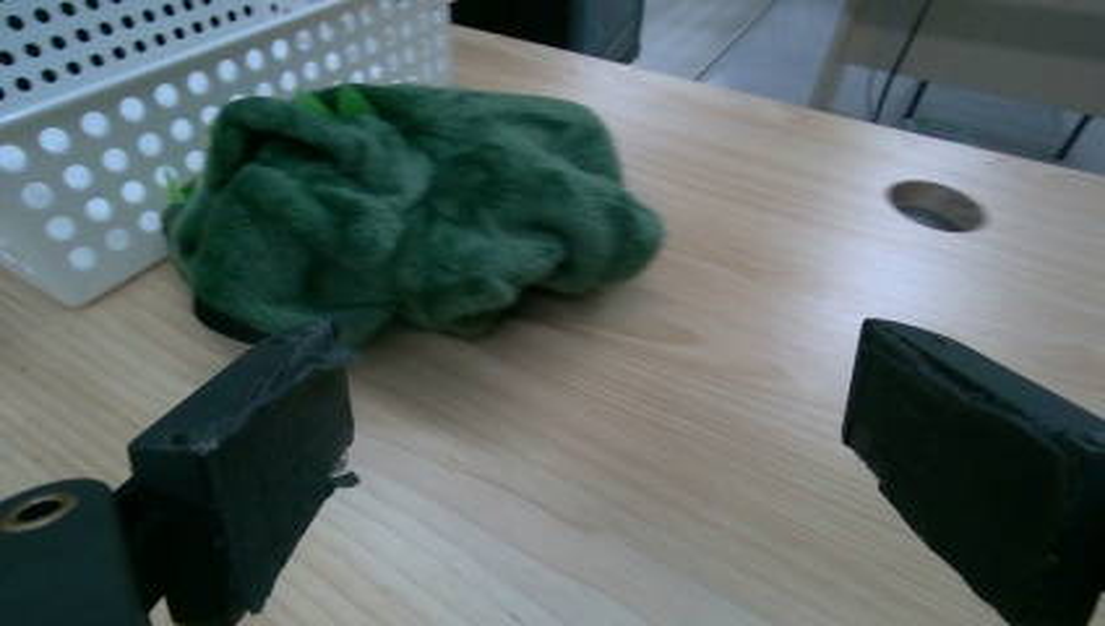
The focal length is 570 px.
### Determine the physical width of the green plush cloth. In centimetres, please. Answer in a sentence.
The real width of the green plush cloth is roughly 9.3cm.

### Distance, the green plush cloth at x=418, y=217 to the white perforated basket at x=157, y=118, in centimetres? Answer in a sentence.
As the crow flies, the green plush cloth to the white perforated basket is 14.0cm.

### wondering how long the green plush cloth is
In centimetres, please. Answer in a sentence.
The estimate for the length of the green plush cloth is 18.7cm.

